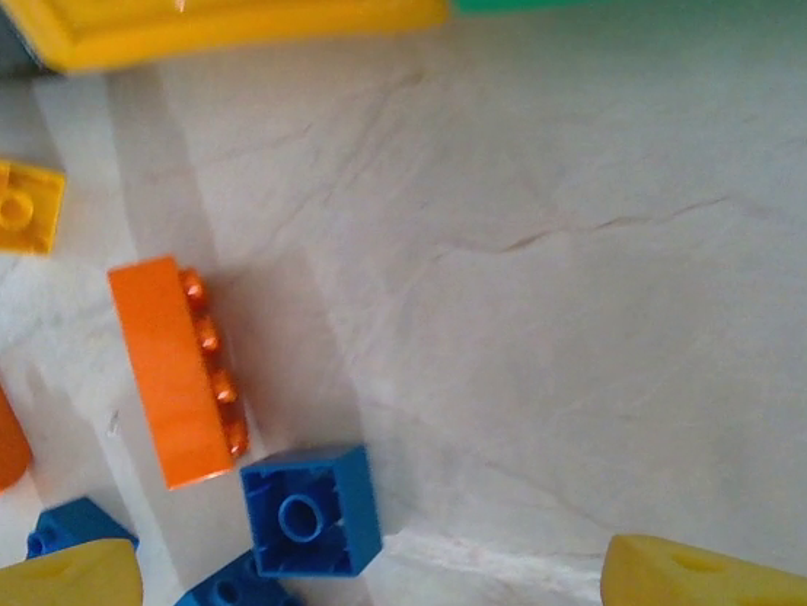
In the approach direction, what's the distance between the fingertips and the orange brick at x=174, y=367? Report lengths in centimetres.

7.3

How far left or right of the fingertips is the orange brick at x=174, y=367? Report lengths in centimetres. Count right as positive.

-5.4

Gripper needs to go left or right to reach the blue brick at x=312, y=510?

left

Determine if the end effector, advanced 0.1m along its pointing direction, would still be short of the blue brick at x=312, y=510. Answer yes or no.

no

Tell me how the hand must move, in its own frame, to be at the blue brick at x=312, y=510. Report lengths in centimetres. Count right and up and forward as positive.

-1.5, -4.0, 5.9

